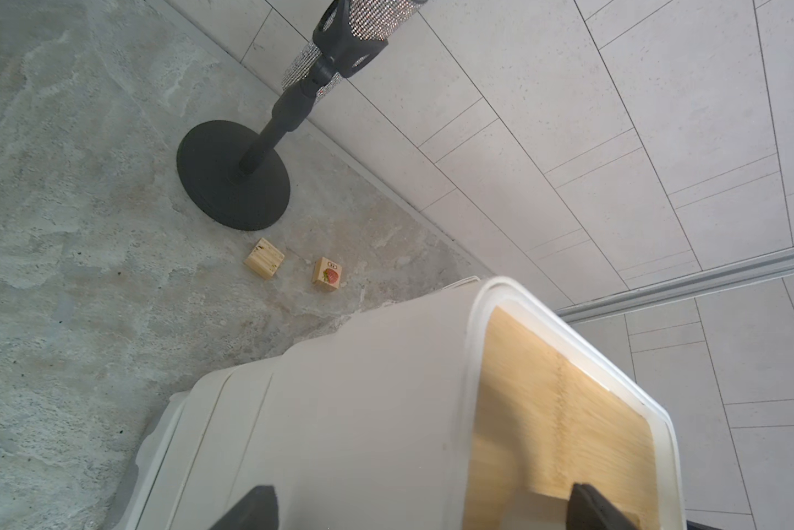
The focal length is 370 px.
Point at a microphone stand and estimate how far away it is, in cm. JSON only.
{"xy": [230, 165], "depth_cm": 38.3}
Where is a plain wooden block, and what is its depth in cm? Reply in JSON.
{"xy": [263, 261], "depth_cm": 38.4}
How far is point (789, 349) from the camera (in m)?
0.605
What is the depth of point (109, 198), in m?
0.312
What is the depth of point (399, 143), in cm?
54.6
